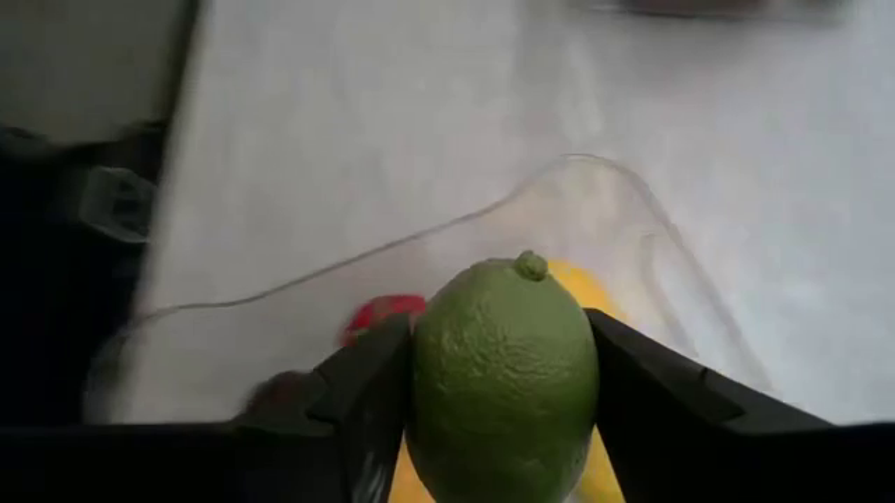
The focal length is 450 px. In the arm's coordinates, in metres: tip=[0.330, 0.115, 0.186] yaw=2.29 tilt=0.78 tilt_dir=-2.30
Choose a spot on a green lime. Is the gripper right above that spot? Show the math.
Green lime: at (505, 370)
Going straight down, the gripper lands at: (492, 330)
Error right in the image: about 0.003 m
Error up in the image: about -0.013 m
Image right, in the arm's axes = (cos(yaw), sin(yaw)) = (cos(2.29), sin(2.29)) = (-0.659, 0.752)
Image up, in the arm's axes = (-sin(yaw), cos(yaw)) = (-0.752, -0.659)
Move = error right * image right + error up * image up = 0.003 * (-0.659, 0.752) + (-0.013) * (-0.752, -0.659) = (0.008, 0.011) m
Goal = tip + move = (0.330, 0.115) + (0.008, 0.011) = (0.338, 0.126) m
Length of the move = sqrt(0.008^2 + 0.011^2) = 0.014 m
Lined up (within 0.02 m)? 0.014 < 0.02, so yes
